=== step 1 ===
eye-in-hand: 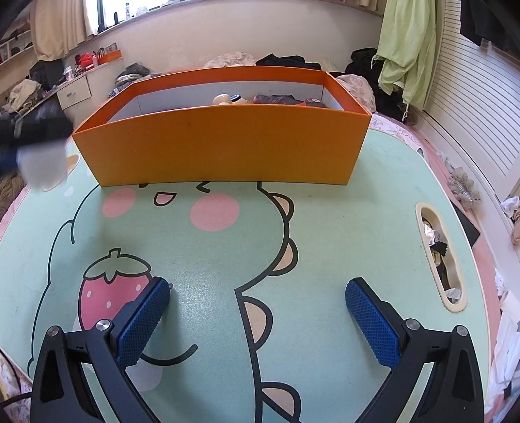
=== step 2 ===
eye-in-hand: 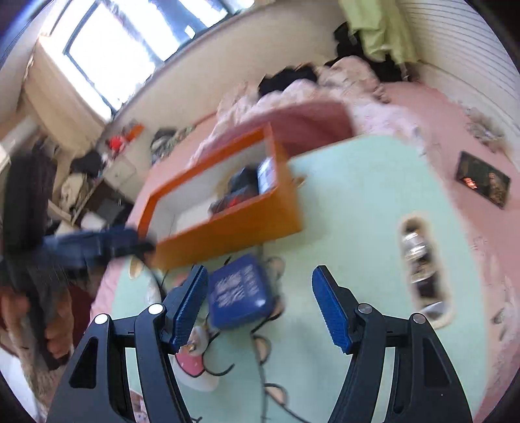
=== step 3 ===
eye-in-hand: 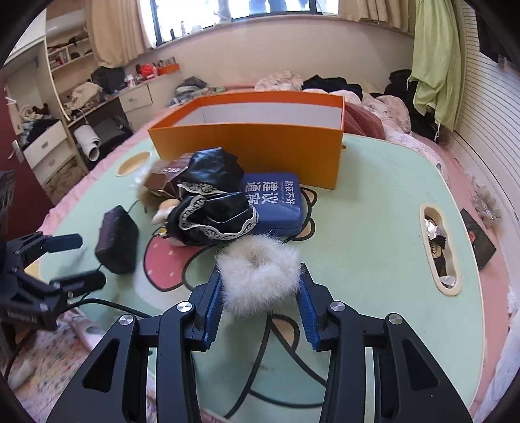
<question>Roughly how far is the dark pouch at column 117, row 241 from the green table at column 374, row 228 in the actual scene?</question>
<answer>22.2 centimetres.</answer>
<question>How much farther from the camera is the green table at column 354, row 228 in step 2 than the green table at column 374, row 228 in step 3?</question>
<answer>2.5 centimetres.</answer>
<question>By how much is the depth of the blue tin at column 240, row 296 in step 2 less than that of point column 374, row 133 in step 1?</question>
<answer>5.4 centimetres.</answer>
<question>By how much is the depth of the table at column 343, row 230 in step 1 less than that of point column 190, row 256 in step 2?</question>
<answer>11.4 centimetres.</answer>
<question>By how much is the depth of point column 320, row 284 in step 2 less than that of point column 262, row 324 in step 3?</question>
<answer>2.0 centimetres.</answer>
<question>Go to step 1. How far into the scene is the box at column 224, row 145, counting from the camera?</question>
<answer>13.4 centimetres.</answer>
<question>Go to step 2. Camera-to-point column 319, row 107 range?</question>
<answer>33.7 centimetres.</answer>
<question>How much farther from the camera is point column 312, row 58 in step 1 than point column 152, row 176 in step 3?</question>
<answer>86.2 centimetres.</answer>
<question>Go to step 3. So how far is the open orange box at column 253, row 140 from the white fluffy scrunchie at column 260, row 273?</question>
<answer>12.8 centimetres.</answer>
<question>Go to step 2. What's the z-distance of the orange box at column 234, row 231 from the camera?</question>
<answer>20.6 centimetres.</answer>
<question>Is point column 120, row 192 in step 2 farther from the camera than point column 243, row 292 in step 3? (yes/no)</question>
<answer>Yes.</answer>
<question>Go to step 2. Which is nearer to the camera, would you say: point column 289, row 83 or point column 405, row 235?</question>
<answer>Point column 405, row 235.</answer>
